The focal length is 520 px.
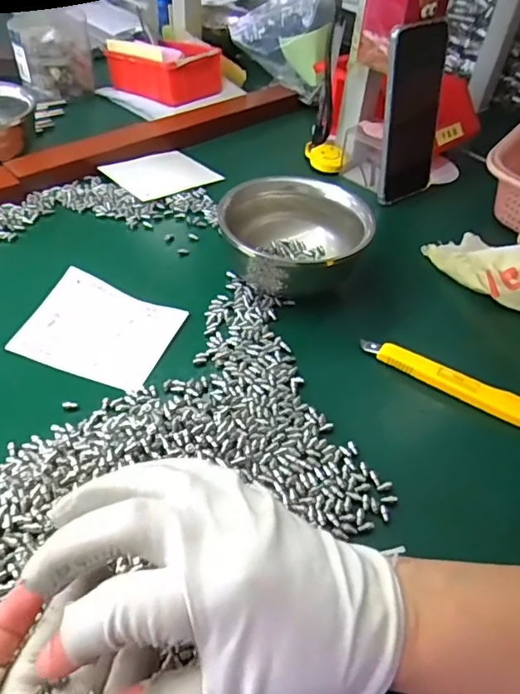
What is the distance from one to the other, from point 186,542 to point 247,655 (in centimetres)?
4.5

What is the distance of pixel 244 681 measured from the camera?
187mm

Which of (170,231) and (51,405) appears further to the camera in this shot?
(170,231)

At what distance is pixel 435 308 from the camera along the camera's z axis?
470 millimetres

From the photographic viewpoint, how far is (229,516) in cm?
20.6

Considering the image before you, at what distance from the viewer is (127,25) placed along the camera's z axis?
2.719ft

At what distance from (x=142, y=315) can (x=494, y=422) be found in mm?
282

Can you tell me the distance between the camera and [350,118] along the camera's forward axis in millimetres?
592

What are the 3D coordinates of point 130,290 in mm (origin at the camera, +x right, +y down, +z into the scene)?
(-112, -49, 449)

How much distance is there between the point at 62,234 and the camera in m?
0.50

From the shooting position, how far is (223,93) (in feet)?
2.30

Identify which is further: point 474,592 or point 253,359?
point 253,359

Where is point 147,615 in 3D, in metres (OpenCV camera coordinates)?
(-0.039, 0.093, 0.179)

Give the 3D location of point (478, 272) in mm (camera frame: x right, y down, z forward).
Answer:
(193, -66, 459)

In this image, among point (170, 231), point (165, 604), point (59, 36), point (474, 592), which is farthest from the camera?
point (59, 36)

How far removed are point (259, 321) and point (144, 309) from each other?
0.10 m

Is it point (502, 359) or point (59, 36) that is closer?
point (502, 359)

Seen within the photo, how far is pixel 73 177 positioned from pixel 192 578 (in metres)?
0.49

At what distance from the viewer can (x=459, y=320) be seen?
0.46 m

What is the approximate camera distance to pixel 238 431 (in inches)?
13.56

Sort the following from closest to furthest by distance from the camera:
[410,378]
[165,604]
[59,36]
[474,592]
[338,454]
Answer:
[165,604]
[474,592]
[338,454]
[410,378]
[59,36]

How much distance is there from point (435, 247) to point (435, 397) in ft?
0.61

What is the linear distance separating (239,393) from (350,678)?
0.20 meters
